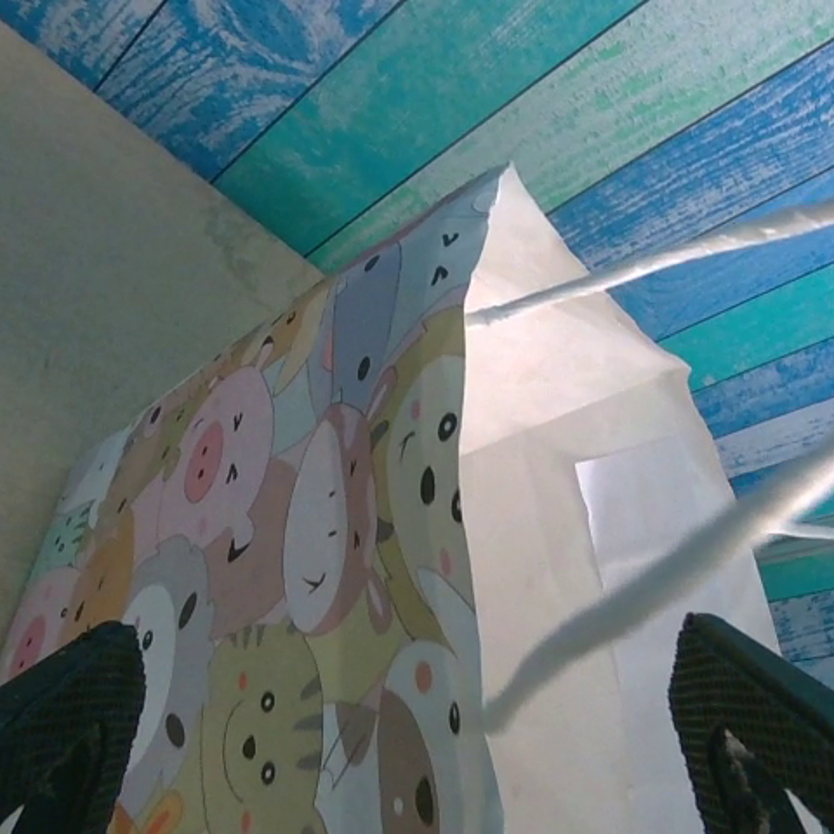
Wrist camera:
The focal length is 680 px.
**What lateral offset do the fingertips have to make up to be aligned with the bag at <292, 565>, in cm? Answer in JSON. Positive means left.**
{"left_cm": 2.7}

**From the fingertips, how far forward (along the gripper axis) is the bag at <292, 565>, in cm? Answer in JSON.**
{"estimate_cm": 5.9}

